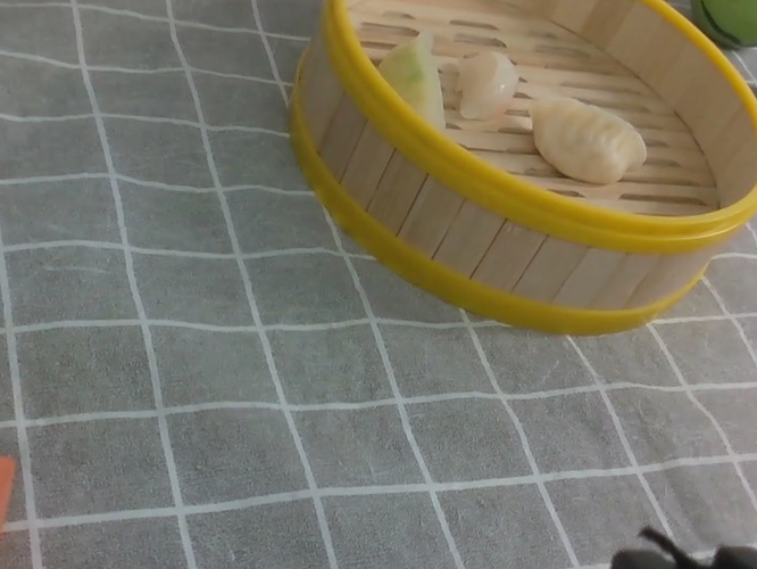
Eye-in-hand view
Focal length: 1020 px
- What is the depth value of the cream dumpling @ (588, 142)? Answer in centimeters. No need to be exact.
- Maybe 48 cm.
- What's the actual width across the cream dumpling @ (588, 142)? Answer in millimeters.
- Just about 36 mm.
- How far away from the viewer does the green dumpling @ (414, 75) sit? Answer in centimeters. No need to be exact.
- Roughly 47 cm.
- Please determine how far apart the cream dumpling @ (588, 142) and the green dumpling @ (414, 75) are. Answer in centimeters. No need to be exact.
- Best guess: 9 cm.
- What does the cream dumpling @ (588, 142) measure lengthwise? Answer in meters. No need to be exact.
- It's 0.06 m long.
